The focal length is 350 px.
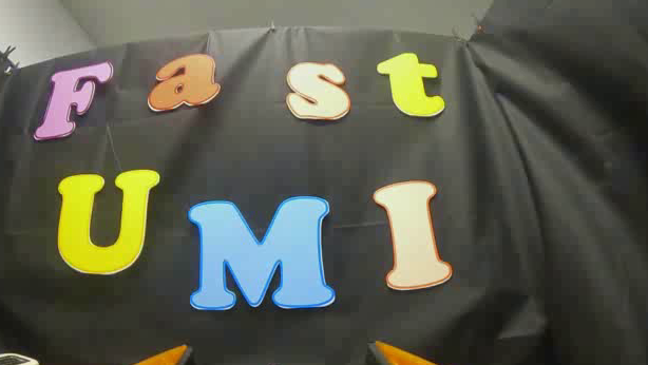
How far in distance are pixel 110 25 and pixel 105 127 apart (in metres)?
2.483

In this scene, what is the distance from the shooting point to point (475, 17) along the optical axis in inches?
40.03

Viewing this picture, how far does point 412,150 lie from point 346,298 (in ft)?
1.553

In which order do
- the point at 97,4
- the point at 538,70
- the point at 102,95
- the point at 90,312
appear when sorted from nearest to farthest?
the point at 90,312 → the point at 538,70 → the point at 102,95 → the point at 97,4

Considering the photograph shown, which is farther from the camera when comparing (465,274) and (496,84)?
(496,84)

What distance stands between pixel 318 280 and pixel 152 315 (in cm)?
42.1

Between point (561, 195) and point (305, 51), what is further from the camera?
point (305, 51)

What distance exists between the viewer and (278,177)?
863mm

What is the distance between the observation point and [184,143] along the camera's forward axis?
88.1 cm

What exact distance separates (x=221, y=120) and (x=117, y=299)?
62.5 centimetres

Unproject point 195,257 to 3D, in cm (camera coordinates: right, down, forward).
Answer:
(-30.8, 20.6, 75.7)

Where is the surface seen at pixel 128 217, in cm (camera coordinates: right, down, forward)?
(-50.5, 9.7, 76.8)

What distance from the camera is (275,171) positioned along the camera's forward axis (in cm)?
87.0

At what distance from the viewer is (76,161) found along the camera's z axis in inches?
31.28

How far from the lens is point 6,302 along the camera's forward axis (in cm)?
57.8

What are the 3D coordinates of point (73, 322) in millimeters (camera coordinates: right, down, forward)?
(-645, 407, 630)

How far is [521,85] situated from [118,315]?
1.290 metres

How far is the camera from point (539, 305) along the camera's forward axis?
0.658 m

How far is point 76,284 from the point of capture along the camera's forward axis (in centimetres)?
67.3

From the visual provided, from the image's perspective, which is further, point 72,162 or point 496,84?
point 496,84

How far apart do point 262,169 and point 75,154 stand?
1.879 ft

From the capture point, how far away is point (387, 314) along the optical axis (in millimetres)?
724

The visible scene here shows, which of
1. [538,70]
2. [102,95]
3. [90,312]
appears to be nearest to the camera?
[90,312]
